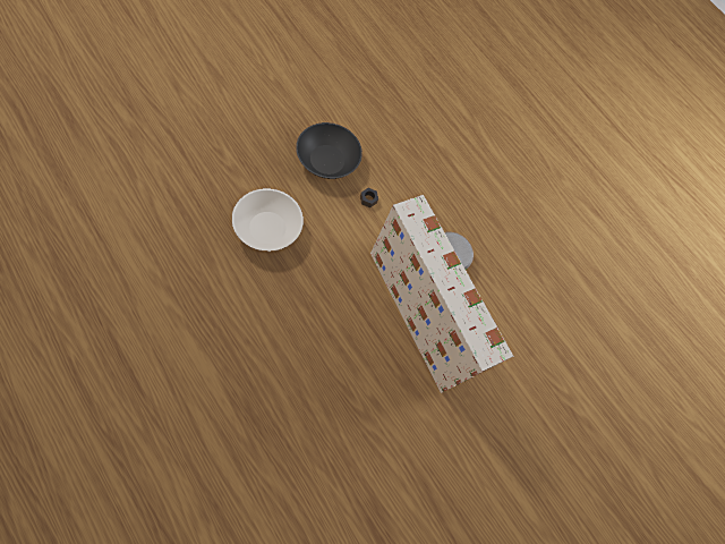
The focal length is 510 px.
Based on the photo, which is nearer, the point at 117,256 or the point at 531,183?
the point at 117,256

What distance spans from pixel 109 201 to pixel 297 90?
0.45 m

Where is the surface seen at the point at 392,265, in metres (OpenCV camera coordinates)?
(0.053, -0.011, 0.901)

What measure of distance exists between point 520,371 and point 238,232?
0.57m

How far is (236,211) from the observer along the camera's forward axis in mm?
927

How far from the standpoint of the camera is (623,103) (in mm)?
1265

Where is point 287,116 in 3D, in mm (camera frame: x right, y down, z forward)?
(-157, -325, 1069)

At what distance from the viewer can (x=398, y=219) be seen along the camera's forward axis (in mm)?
813

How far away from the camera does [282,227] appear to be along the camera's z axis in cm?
96.5

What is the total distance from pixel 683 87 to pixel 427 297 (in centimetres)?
103.1

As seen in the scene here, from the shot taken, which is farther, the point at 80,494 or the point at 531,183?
the point at 531,183

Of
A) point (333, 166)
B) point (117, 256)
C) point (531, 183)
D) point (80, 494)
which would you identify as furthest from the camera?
point (531, 183)

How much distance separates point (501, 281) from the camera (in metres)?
1.01

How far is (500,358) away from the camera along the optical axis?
2.441ft

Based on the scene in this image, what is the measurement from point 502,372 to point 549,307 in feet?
0.57

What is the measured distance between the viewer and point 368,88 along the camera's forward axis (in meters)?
1.14

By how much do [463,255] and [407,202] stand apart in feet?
0.71

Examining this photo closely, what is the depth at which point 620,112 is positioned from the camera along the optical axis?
4.103 feet

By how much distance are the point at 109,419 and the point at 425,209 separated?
1.943ft

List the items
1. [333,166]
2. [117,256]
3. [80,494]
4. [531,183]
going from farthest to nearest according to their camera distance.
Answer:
1. [531,183]
2. [333,166]
3. [117,256]
4. [80,494]

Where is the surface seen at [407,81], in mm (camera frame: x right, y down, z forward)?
(102, -434, 1166)

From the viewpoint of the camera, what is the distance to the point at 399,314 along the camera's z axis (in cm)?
94.5

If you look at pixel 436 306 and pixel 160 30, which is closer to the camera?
pixel 436 306
